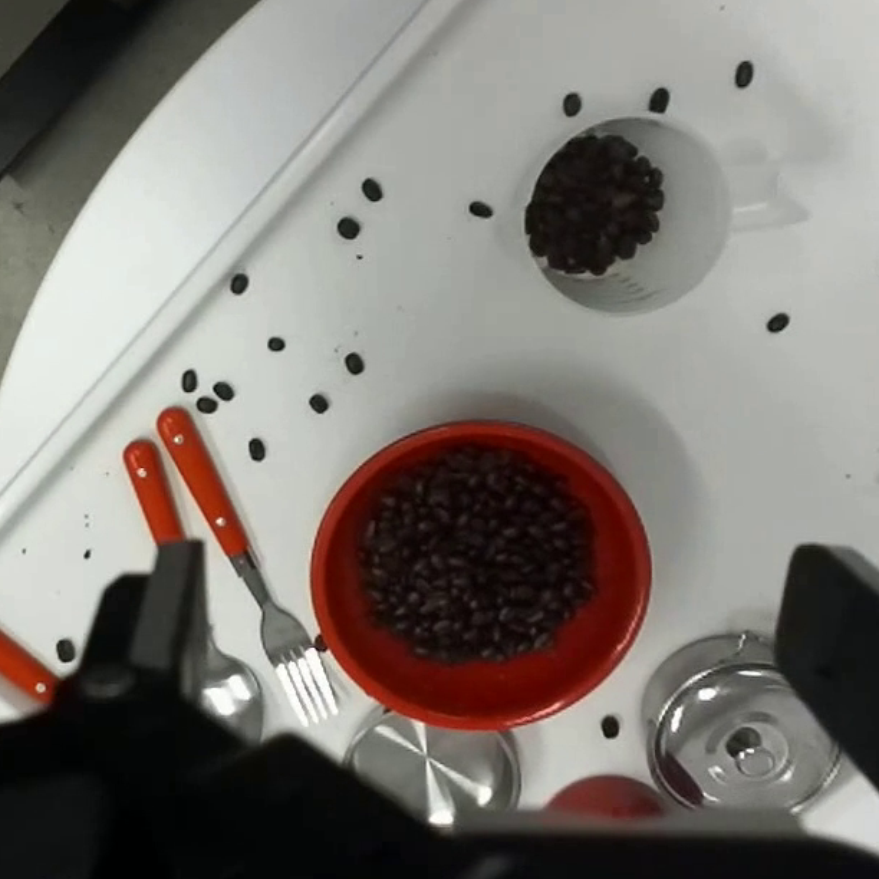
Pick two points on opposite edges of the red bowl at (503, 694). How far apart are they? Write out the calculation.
Actual size ≈ 16.7 cm
Edges: (312, 575), (649, 575)
Size in pixels = 649 - 312 = 337 px
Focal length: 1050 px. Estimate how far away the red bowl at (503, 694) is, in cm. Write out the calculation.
Depth = focal length * actual size / size in pixels = 1050 * 16.7 / 337 = 52.0 cm
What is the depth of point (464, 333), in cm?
53.4
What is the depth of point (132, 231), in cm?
53.5
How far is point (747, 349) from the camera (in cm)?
52.6
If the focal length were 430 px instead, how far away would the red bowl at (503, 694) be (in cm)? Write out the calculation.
Depth = focal length * actual size / size in pixels = 430 * 16.7 / 337 = 21.3 cm
